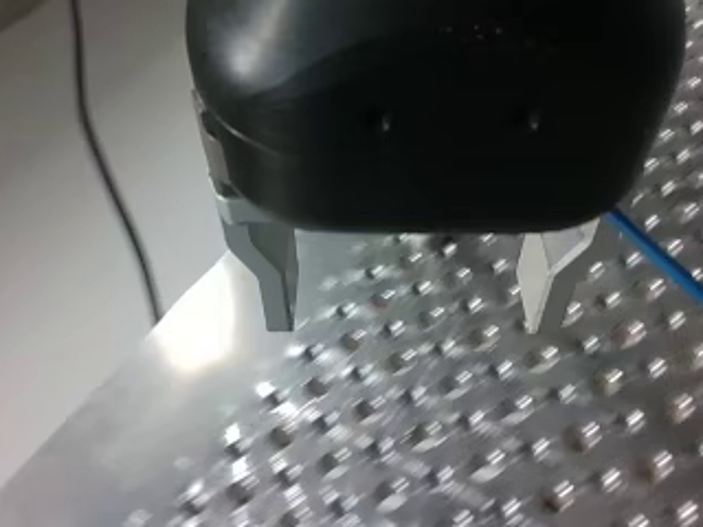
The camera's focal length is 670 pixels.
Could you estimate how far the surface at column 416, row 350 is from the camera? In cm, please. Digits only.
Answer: 22.1
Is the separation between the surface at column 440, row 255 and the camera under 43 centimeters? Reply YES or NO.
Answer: YES
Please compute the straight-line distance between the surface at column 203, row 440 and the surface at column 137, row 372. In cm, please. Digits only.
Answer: 4.1
